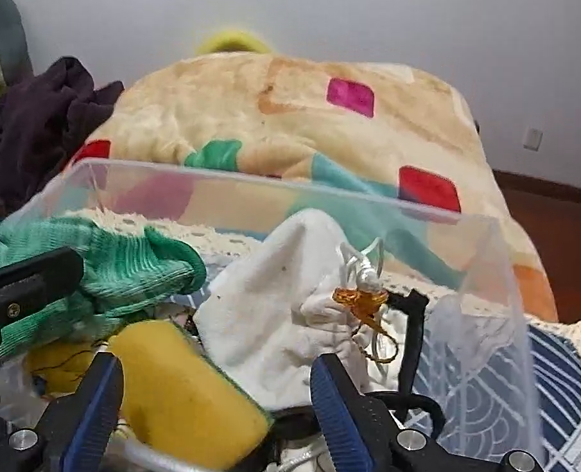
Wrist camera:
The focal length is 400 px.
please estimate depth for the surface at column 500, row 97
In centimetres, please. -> Roughly 138.1 cm from the viewpoint.
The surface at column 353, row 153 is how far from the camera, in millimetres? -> It's roughly 533 mm from the lens.
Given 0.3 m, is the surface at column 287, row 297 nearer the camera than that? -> yes
